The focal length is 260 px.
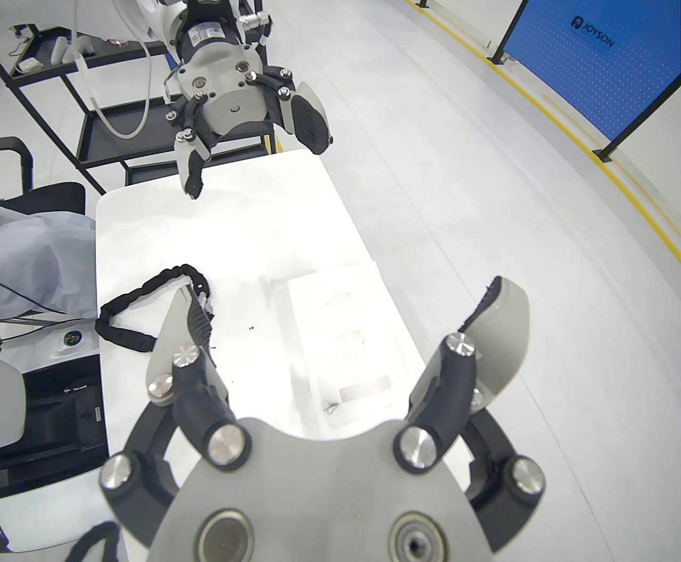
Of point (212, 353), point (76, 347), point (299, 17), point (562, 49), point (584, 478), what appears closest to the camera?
point (212, 353)

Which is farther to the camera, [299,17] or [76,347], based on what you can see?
[299,17]

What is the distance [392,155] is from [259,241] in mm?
1415

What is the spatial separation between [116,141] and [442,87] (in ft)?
7.881

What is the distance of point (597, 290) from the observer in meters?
1.375

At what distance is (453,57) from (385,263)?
2.489 meters

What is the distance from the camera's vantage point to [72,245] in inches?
22.45

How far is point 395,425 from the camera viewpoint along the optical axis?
2.50 inches

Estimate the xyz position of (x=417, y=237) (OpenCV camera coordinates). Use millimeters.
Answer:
(471, -189, 1427)

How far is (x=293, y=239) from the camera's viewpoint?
61.7cm

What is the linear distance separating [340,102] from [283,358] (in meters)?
2.018

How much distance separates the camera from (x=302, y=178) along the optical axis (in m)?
0.701

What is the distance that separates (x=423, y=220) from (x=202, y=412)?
5.097 feet

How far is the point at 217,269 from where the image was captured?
0.567m

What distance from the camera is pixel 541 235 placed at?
1.513 m

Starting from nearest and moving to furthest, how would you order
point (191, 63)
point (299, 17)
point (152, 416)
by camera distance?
point (152, 416), point (191, 63), point (299, 17)

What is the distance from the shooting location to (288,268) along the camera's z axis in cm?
58.4

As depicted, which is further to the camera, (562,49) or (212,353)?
(562,49)

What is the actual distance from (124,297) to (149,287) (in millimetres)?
50

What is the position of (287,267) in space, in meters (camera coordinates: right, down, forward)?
(-0.109, -0.007, 0.585)

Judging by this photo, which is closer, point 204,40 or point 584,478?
point 204,40

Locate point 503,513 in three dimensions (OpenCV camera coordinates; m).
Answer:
(0.042, 0.060, 0.056)

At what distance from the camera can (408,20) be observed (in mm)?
2657
